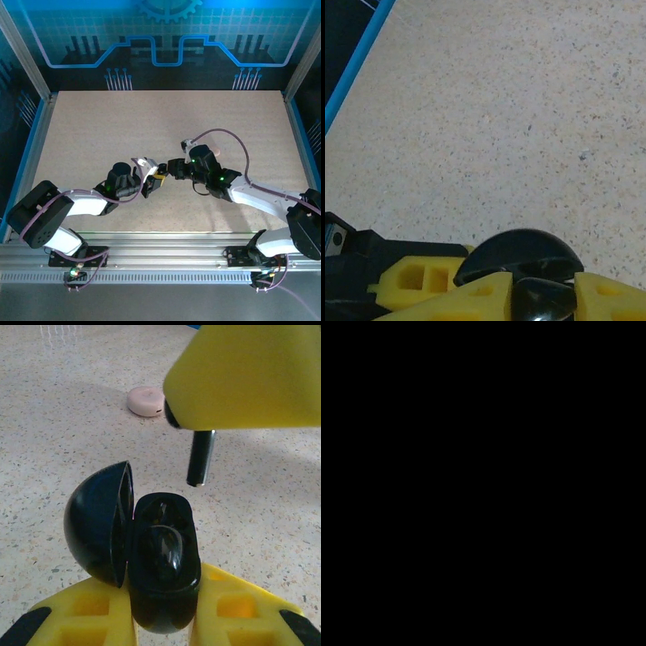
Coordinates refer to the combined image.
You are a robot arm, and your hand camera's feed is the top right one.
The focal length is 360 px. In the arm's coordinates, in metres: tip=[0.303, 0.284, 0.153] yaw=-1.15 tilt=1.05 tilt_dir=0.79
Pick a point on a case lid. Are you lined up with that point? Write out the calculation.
Case lid: pixel (519, 255)
Spot straight below the gripper: (543, 290)
Error right in the picture ≈ -0.019 m
Error up in the picture ≈ 0.014 m
Picture right, in the arm's axes = (cos(yaw), sin(yaw)) = (cos(-1.15), sin(-1.15)) = (0.408, -0.913)
Picture up, in the arm's axes = (-sin(yaw), cos(yaw)) = (0.913, 0.408)
Move = error right × picture right + error up × picture up = -0.019 × (0.408, -0.913) + 0.014 × (0.913, 0.408) = (0.005, 0.023) m
Target = tip + move = (0.303, 0.284) + (0.005, 0.023) = (0.308, 0.307) m
Distance to move = √(0.005² + 0.023²) = 0.024 m
Lined up (within 0.02 m)? 0.024 ≥ 0.02, so no
